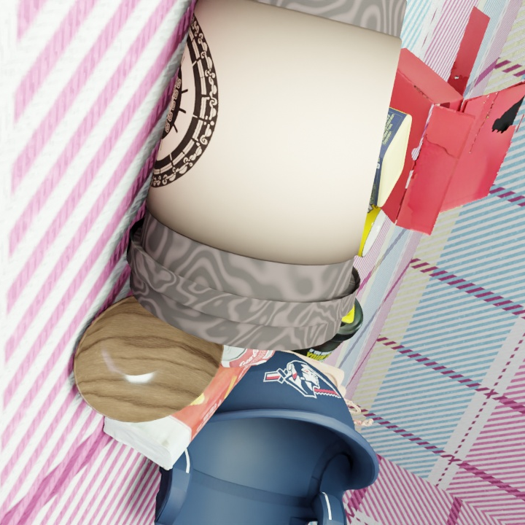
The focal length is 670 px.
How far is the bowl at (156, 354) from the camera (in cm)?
53.4
